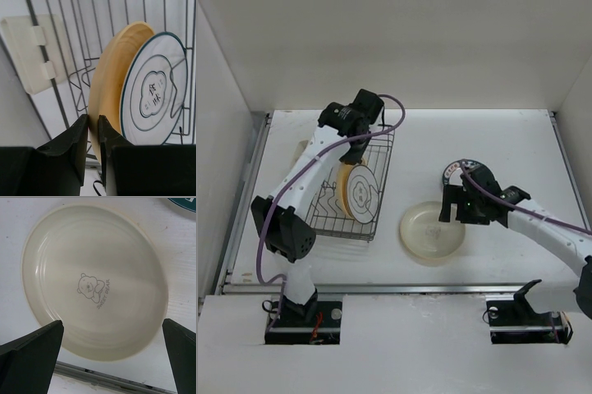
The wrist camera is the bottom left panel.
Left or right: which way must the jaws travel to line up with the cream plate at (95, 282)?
left
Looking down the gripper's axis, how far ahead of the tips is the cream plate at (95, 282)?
9.0 cm
